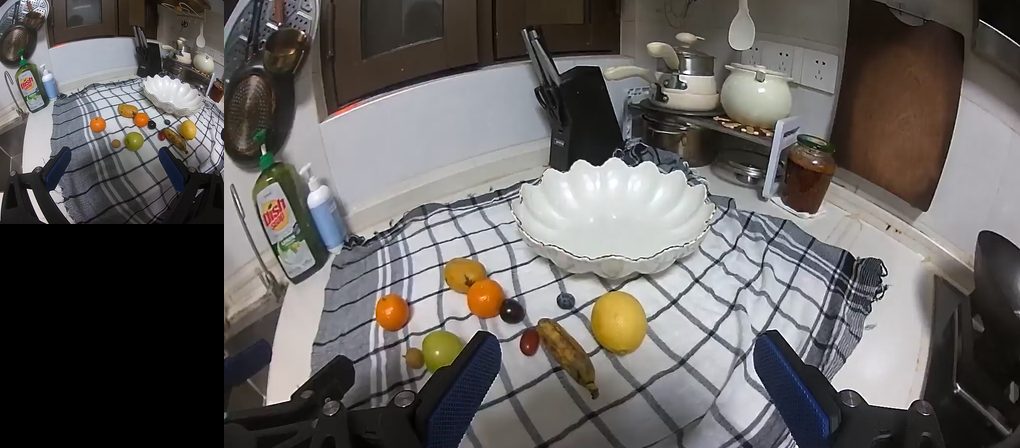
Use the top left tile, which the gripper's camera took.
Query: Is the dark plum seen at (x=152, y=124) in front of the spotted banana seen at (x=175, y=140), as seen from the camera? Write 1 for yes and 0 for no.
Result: 0
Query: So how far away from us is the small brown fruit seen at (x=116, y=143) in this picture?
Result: approximately 0.264 metres
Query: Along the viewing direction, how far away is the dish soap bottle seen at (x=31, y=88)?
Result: approximately 0.343 metres
